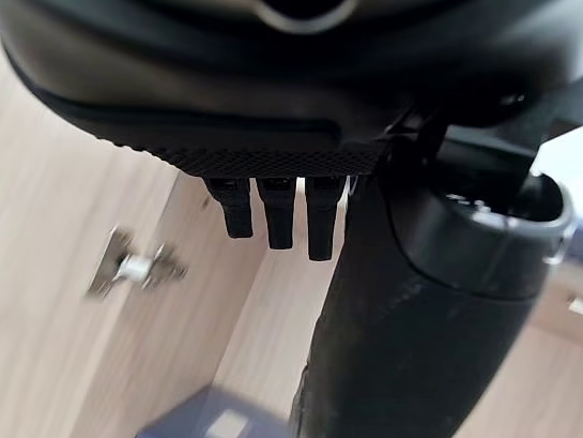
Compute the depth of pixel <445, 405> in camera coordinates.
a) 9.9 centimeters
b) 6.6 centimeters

b) 6.6 centimeters

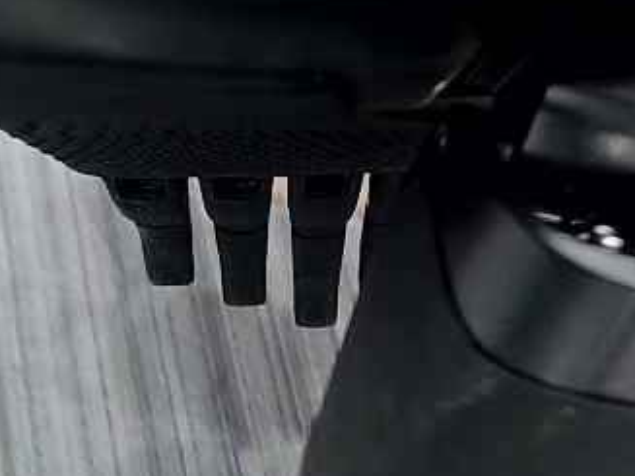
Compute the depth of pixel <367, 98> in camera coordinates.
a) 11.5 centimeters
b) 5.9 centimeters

b) 5.9 centimeters

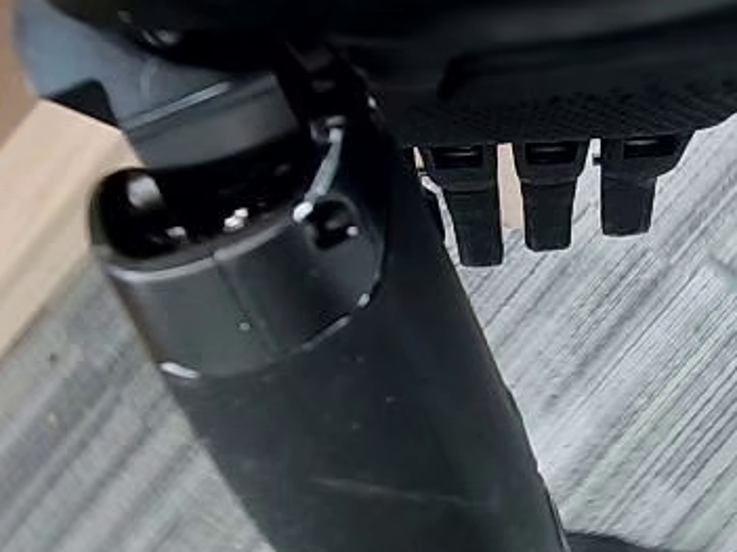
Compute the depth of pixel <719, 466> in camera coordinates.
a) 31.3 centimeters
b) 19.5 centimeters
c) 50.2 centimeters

c) 50.2 centimeters

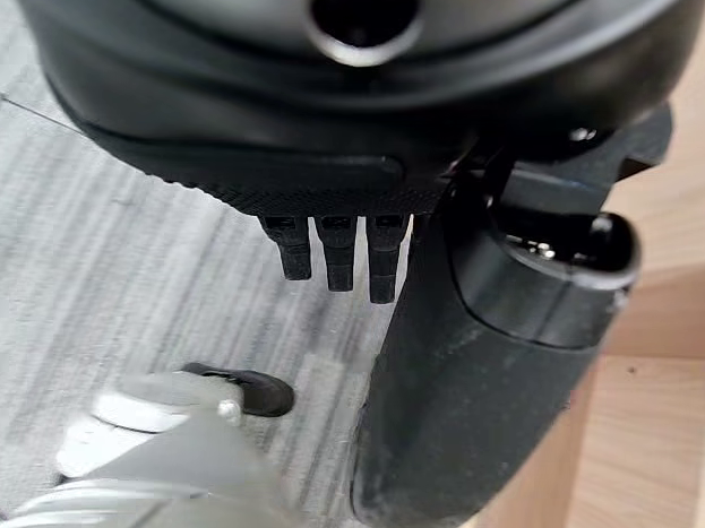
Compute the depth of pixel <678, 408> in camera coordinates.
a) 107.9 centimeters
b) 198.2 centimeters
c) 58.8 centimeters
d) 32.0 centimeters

d) 32.0 centimeters

